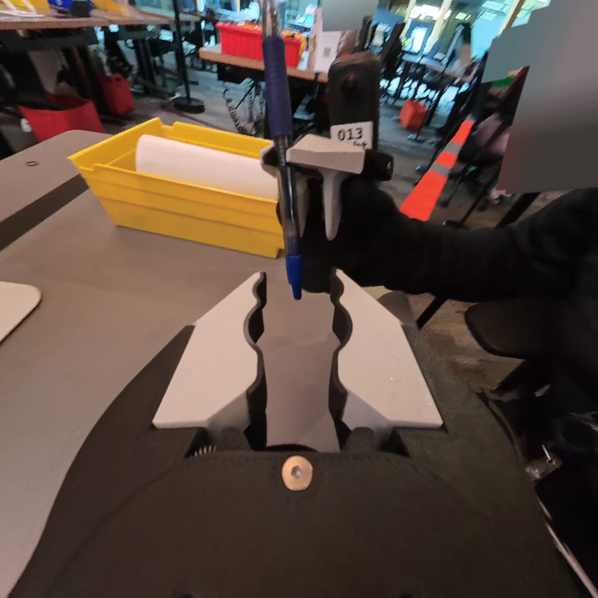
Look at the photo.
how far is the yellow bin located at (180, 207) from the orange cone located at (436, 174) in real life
about 167.3 centimeters
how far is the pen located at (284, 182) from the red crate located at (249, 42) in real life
about 169.2 centimeters
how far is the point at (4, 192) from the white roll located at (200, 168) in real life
about 36.5 centimeters
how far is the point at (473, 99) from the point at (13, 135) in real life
about 377.1 centimeters
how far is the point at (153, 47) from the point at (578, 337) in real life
about 487.9 centimeters
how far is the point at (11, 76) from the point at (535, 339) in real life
about 321.8 centimeters
